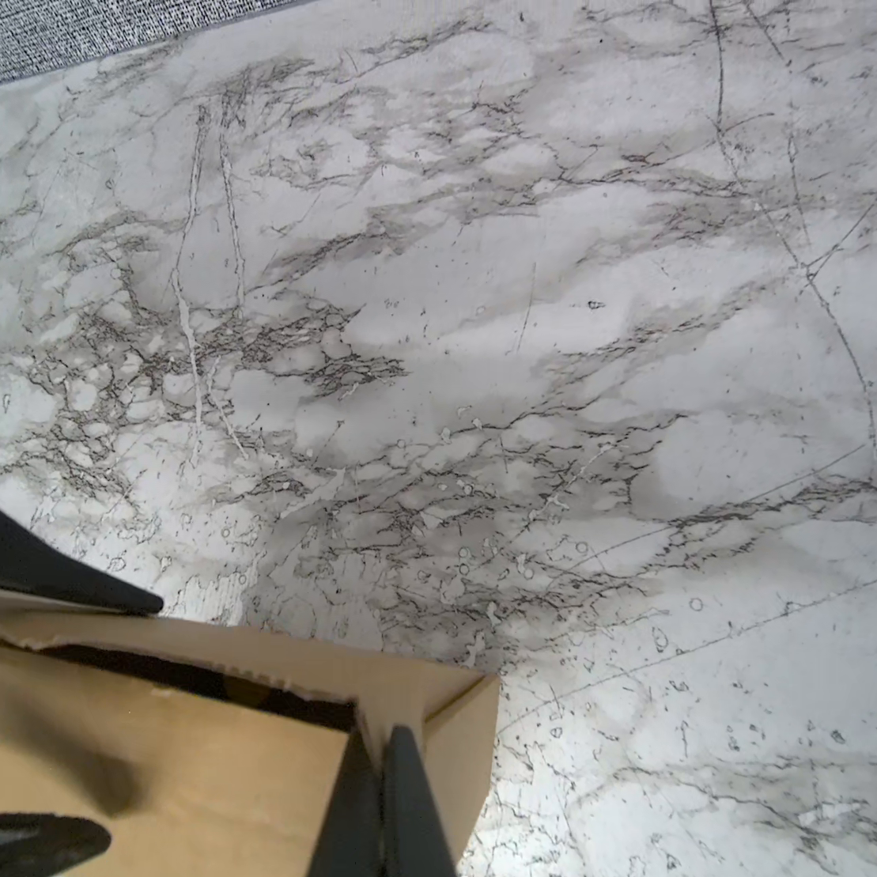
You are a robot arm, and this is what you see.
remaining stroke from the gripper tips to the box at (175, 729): 2.8 cm
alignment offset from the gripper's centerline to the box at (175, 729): left 5.1 cm and down 2.9 cm
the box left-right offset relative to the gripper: left 5.1 cm
